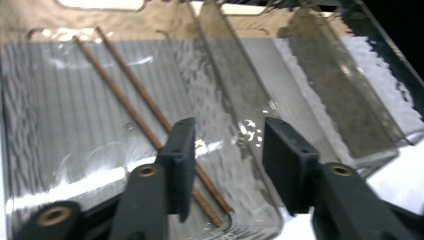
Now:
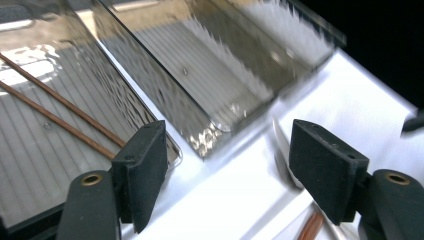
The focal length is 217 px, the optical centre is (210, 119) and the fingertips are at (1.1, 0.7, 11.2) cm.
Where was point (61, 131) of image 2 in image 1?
[141, 136]
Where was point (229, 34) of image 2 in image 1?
[318, 67]
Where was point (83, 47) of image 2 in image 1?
[178, 43]
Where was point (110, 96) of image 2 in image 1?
[194, 107]
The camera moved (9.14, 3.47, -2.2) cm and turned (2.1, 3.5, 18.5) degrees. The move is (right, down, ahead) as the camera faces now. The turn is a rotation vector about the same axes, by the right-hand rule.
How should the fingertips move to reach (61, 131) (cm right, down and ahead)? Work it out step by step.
Match in image 1: (141, 136)
Lens distortion: small
Corrected for the turn = (141, 136) rotated by (-2.1, -3.5, -18.5) degrees = (136, 168)
Disparity in x = 136 - 61 = 75 px
Pixels from centre = 136 - 210 = -74 px
Depth = (focal length * move right - pixels from centre * move ahead) / disparity = (217 * 9.14 - (-74) * (-2.2)) / 75 = (1983.38 - 162.8) / 75 = 1820.58 / 75 = 24.3 cm
Right of the camera: about -16.9 cm
Down from the camera: about 1.3 cm
Offset = (right, down, depth) - fingertips = (-16.9, 1.3, 24.3) - (1.1, 0.7, 11.2) = (-18.0, 0.6, 13.1) cm
Between the fingers? no
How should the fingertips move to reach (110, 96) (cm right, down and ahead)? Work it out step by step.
Match in image 1: (194, 107)
Lens distortion: small
Corrected for the turn = (194, 107) rotated by (-2.1, -3.5, -18.5) degrees = (179, 123)
Disparity in x = 179 - 110 = 69 px
Pixels from centre = 179 - 210 = -31 px
Depth = (focal length * move right - pixels from centre * move ahead) / disparity = (217 * 9.14 - (-31) * (-2.2)) / 69 = (1983.38 - 68.2) / 69 = 1915.18 / 69 = 27.8 cm
Right of the camera = (x - centre x) * depth / focal length = (110 - 210) * 27.8 / 217 = -12.8 cm
Down from the camera = (y - centre y) * depth / focal length = (96 - 119) * 27.8 / 217 = -2.9 cm
Offset = (right, down, depth) - fingertips = (-12.8, -2.9, 27.8) - (1.1, 0.7, 11.2) = (-13.9, -3.6, 16.6) cm
Between the fingers? no
